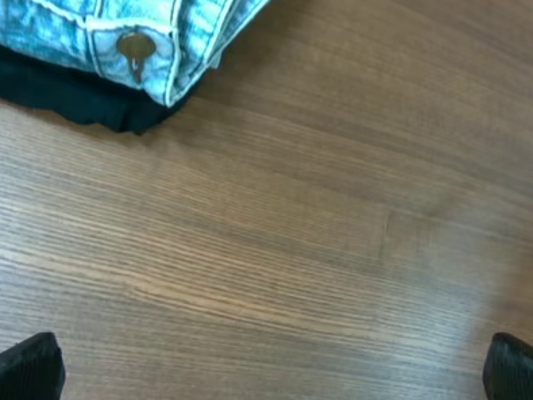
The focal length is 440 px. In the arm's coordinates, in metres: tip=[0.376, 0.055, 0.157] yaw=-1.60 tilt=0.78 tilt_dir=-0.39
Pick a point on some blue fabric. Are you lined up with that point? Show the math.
Blue fabric: pixel (55, 7)
Spot straight below the gripper: (175, 331)
Gap right in the picture ≈ -0.071 m
Gap up in the picture ≈ 0.139 m
Picture right, in the arm's axes = (cos(yaw), sin(yaw)) = (cos(-1.60), sin(-1.60)) = (-0.029, -1.000)
Picture up, in the arm's axes = (-sin(yaw), cos(yaw)) = (1.000, -0.029)
Move = gap right × picture right + gap up × picture up = -0.071 × (-0.029, -1.000) + 0.139 × (1.000, -0.029) = (0.141, 0.067) m
Target = tip + move = (0.376, 0.055) + (0.141, 0.067) = (0.517, 0.122) m
Length of the move = √(0.141² + 0.067²) = 0.156 m
Lined up (within 0.02 m)? 0.156 ≥ 0.02, so no
